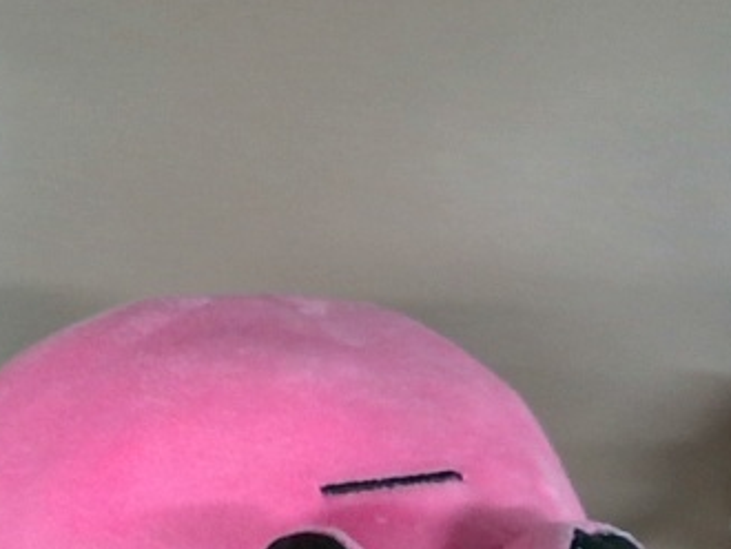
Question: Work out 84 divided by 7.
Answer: It's 12.

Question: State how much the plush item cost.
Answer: Can't tell from the photo.

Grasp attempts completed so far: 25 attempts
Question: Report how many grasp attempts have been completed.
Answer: 25 grasp attempts have been completed.

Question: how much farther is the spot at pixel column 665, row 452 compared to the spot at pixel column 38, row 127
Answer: ~88mm

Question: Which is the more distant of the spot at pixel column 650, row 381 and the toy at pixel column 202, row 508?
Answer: the spot at pixel column 650, row 381

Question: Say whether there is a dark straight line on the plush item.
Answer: Yes, there is a short dark line on it.

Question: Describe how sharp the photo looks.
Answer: The photo is somewhat soft and grainy, without much fine detail.

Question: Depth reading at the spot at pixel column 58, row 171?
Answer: ~424mm

